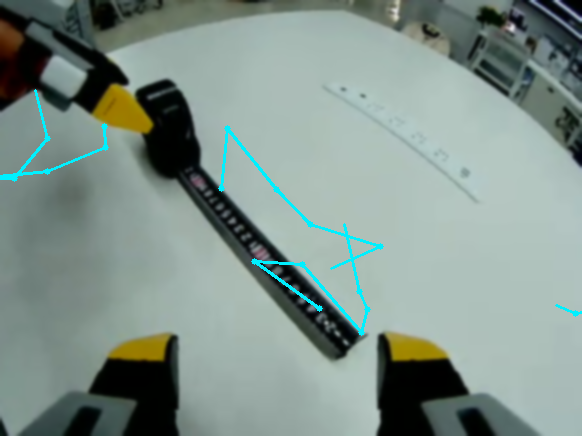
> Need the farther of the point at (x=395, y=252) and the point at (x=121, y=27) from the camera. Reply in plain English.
It would be the point at (x=121, y=27).
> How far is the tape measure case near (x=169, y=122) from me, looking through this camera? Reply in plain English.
About 22.9 centimeters from the camera.
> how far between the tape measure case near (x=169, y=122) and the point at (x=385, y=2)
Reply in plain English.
Just about 587.7 centimeters.
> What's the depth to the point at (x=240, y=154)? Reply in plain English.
That's 29.9 centimeters.
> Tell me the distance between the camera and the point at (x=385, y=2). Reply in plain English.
Somewhere near 400.8 centimeters.
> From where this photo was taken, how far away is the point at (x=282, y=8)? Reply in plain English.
It's about 317.8 centimeters away.
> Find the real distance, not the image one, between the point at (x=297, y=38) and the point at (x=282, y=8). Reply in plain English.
They're about 367.0 centimeters apart.
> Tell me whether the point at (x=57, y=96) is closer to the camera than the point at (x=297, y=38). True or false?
true
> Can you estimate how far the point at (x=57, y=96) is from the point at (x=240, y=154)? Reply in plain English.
Straight line: 19.9 centimeters.
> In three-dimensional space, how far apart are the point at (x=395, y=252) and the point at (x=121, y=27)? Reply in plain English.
Straight line: 427.9 centimeters.
